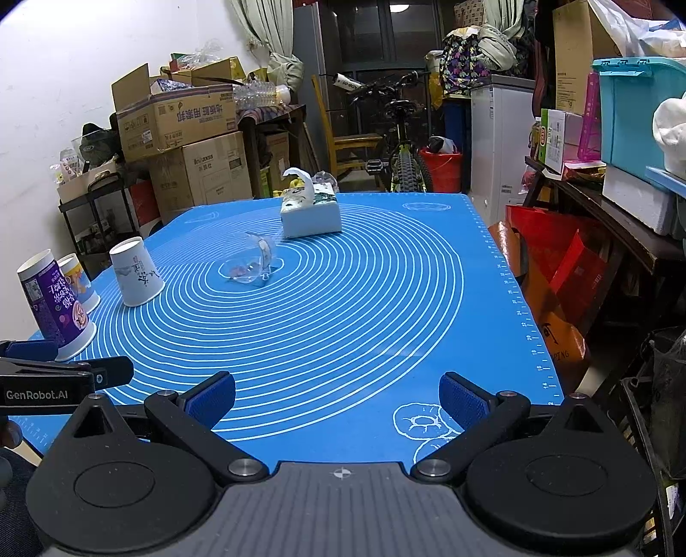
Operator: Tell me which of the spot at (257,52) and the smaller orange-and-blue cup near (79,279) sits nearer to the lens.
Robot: In the comparison between the spot at (257,52) and the smaller orange-and-blue cup near (79,279), the closer to the camera is the smaller orange-and-blue cup near (79,279).
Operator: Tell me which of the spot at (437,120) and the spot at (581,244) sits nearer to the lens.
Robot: In the comparison between the spot at (437,120) and the spot at (581,244), the closer to the camera is the spot at (581,244).
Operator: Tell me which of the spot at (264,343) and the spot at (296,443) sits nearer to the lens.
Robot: In the comparison between the spot at (264,343) and the spot at (296,443), the closer to the camera is the spot at (296,443).
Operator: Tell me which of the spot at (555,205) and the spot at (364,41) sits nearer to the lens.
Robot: In the comparison between the spot at (555,205) and the spot at (364,41), the closer to the camera is the spot at (555,205).
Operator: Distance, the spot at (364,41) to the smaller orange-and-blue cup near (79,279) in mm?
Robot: Straight-line distance, the spot at (364,41) to the smaller orange-and-blue cup near (79,279): 3318 mm.
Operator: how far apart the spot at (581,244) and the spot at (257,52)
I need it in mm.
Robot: A straight line from the spot at (581,244) to the spot at (257,52) would be 2232 mm long.
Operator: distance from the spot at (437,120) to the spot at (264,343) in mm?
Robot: Between the spot at (437,120) and the spot at (264,343), the distance is 2639 mm.
